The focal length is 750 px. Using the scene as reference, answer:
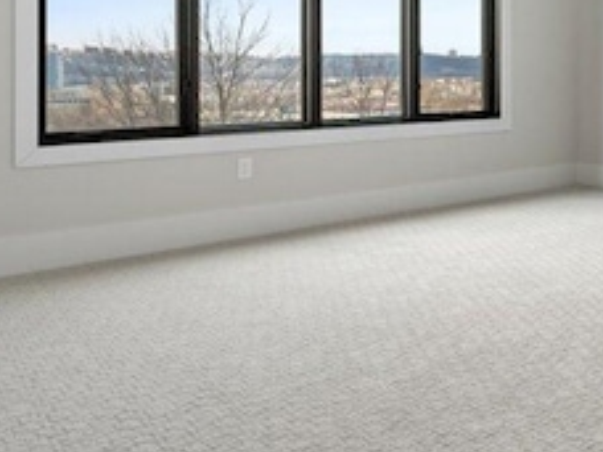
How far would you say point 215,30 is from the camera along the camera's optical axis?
4338 mm

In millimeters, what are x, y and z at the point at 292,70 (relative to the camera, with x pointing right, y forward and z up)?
(-41, 4586, 937)

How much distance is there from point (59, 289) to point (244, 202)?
3.62 feet

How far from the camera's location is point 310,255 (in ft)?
13.1

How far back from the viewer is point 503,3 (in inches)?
202

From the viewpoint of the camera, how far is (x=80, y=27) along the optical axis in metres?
4.06

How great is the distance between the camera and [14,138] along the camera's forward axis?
3895mm

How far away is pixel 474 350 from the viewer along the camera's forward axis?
2565 millimetres

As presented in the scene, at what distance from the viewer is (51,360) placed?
2.85 meters

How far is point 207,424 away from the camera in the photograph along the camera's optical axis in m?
2.26

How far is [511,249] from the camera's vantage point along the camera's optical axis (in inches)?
150

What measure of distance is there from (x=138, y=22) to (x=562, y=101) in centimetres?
315

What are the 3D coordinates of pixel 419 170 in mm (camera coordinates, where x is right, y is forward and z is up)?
(786, 5002, 365)

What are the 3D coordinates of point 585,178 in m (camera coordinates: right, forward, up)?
(2.22, 5.63, 0.34)

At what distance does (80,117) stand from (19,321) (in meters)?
1.21

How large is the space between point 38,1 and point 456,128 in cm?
259
